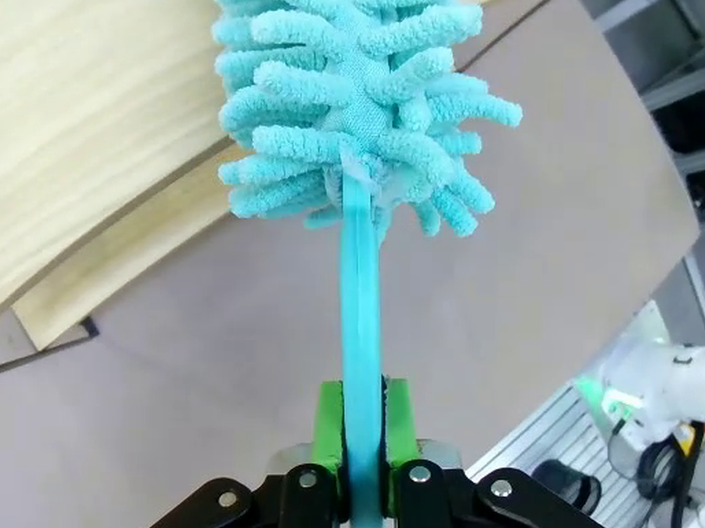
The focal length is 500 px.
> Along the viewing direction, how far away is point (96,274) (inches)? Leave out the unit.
12.5
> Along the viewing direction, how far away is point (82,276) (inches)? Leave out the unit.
12.4
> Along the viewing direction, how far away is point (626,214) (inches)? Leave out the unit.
25.3
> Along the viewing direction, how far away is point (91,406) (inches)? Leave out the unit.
18.0
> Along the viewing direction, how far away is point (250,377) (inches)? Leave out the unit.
19.8
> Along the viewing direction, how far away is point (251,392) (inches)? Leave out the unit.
19.7
